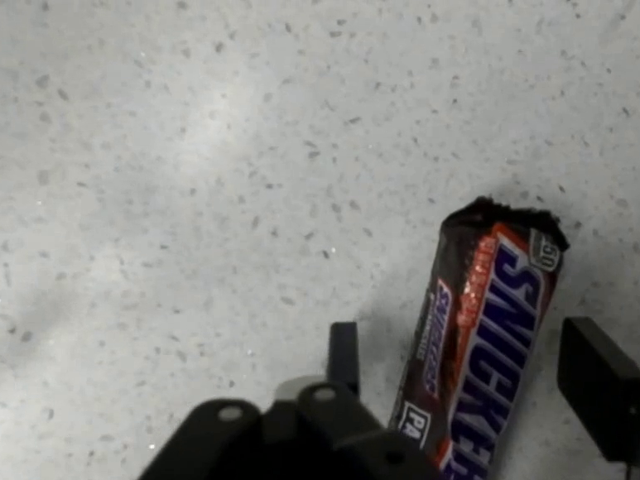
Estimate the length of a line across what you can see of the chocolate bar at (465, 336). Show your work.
Real size ≈ 3.0 cm
Endpoints: (417, 321), (530, 356)
Size in the image = √((530 − 417)² + (356 − 321)²) = 118 px
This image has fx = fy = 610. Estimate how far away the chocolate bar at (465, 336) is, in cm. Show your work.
Distance from the camera = focal length × real size / size in the image = 610 × 3.0 / 118 = 15.5 cm
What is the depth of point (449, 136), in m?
0.182
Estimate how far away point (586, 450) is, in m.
0.190
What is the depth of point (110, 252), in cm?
17.7
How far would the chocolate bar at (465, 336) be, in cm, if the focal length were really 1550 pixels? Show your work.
Distance from the camera = focal length × real size / size in the image = 1550 × 3.0 / 118 = 39.4 cm
